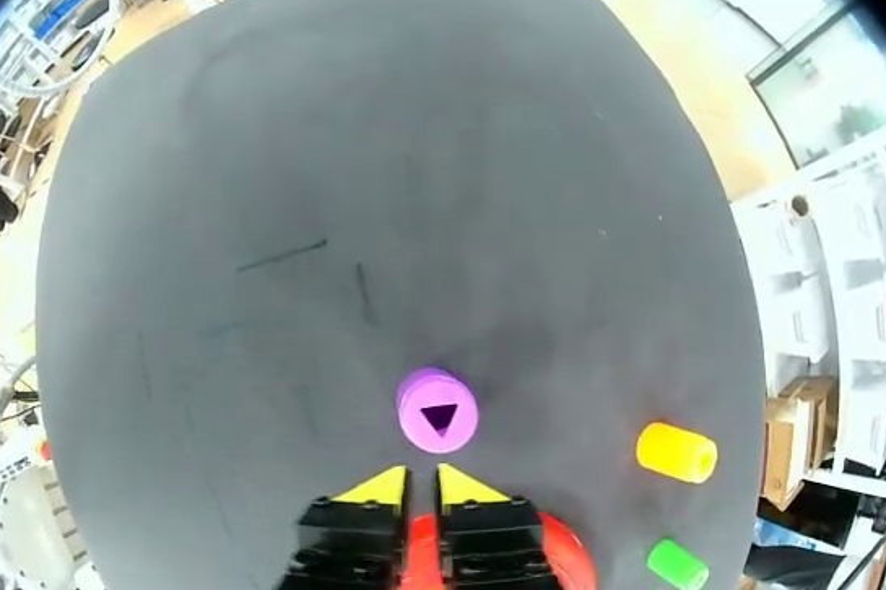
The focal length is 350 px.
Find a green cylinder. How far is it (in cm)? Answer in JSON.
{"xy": [672, 563], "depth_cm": 17.1}
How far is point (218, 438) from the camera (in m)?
0.172
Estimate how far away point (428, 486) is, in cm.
18.1
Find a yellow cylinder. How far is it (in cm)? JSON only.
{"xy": [672, 452], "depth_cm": 16.2}
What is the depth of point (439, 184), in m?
0.186
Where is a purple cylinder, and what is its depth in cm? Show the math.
Position in the image: (438, 408)
Edges: (397, 410), (477, 410)
Span in the image = 477 - 397 = 80 px
True span ≈ 3.1 cm
Depth = focal length * true span / span in the image = 350 * 3.1 / 80 = 13.6 cm
